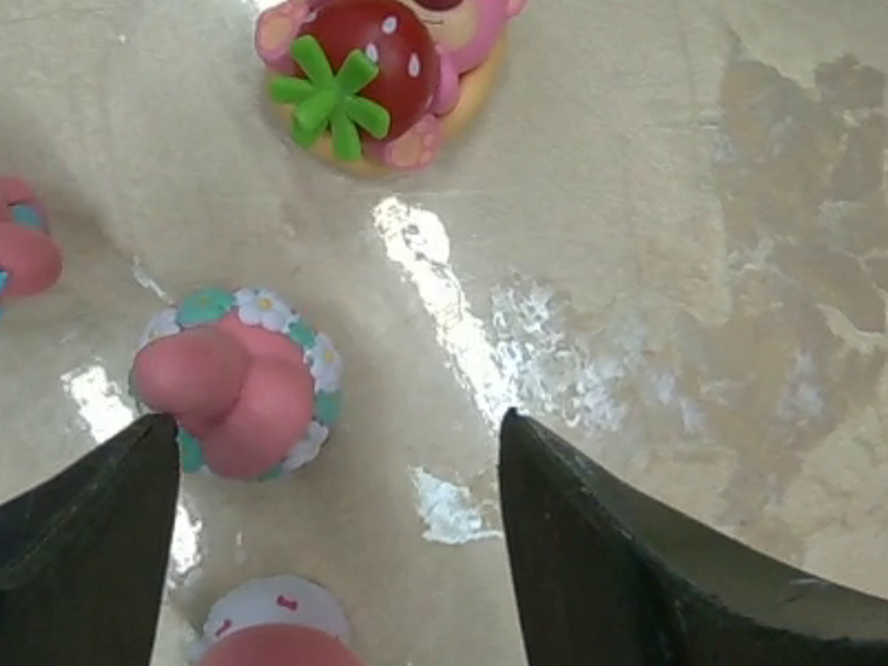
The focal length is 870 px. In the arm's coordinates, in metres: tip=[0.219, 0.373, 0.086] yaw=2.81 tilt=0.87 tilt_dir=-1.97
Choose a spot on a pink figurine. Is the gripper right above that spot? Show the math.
Pink figurine: pixel (229, 363)
Where the gripper would land: (324, 415)
Offset right in the image: about -0.018 m
Offset up in the image: about 0.011 m
Image right, in the arm's axes = (cos(yaw), sin(yaw)) = (cos(2.81), sin(2.81)) = (-0.946, 0.326)
Image up, in the arm's axes = (-sin(yaw), cos(yaw)) = (-0.326, -0.946)
Move = offset right * image right + offset up * image up = -0.018 * (-0.946, 0.326) + 0.011 * (-0.326, -0.946) = (0.013, -0.016) m
New position = tip + move = (0.219, 0.373) + (0.013, -0.016) = (0.232, 0.357) m
Distance to move = sqrt(0.013^2 + (-0.016)^2) = 0.021 m
Lined up (within 0.02 m)? 0.021 >= 0.02, so no
